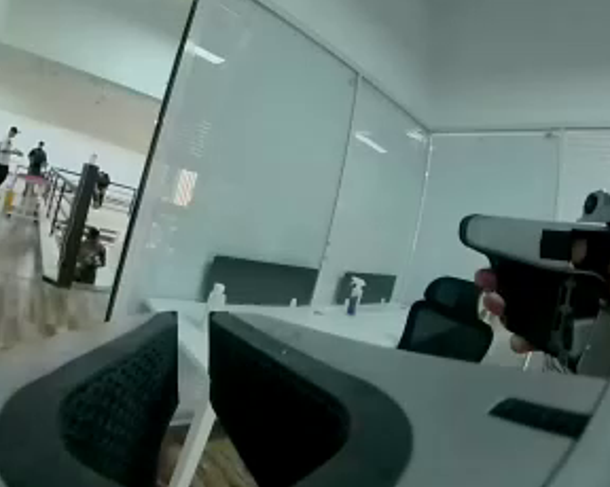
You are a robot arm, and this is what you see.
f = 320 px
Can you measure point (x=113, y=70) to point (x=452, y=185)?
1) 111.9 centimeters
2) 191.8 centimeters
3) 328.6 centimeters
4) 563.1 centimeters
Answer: 3
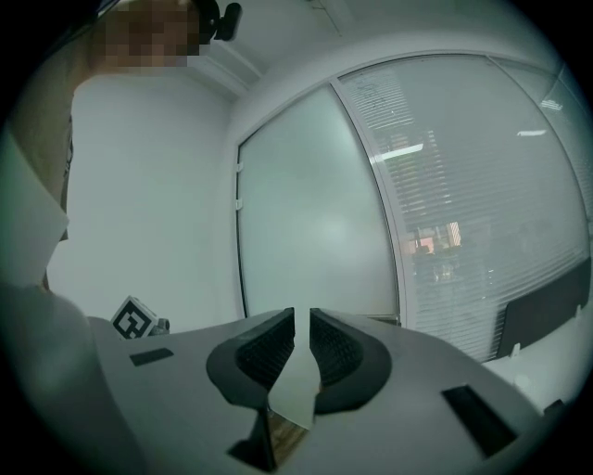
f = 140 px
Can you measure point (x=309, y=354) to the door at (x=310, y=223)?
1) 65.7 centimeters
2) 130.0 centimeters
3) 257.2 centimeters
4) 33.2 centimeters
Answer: 1
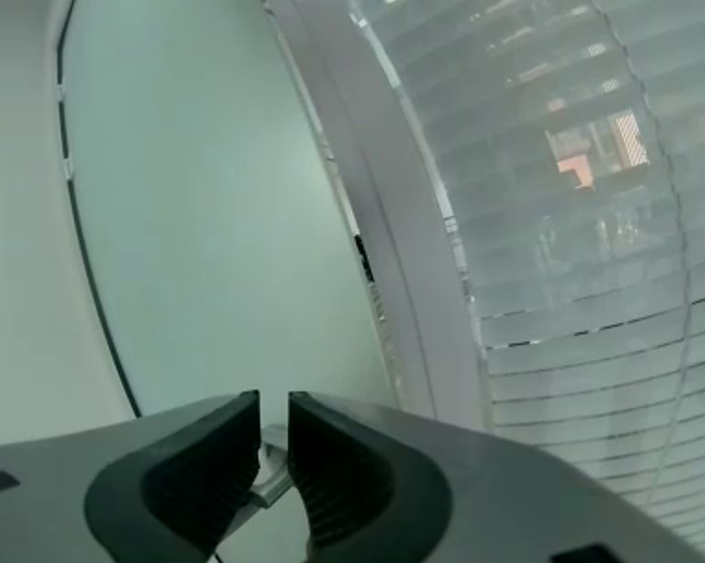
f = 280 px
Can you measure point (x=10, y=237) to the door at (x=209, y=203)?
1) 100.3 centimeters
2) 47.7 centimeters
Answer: 1
